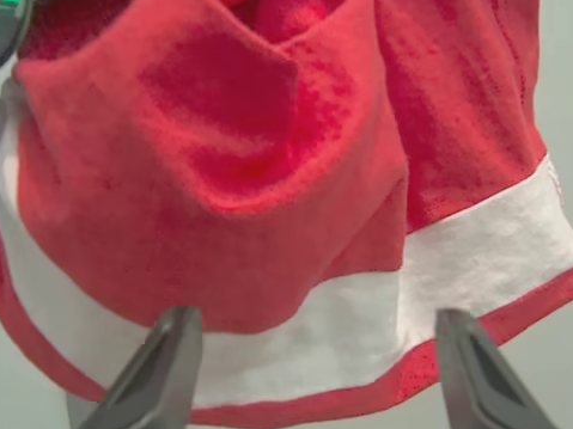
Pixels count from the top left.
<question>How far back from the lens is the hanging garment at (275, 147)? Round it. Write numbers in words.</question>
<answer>thirteen centimetres</answer>
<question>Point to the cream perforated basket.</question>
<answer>cream perforated basket not found</answer>
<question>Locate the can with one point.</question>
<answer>no can in view</answer>
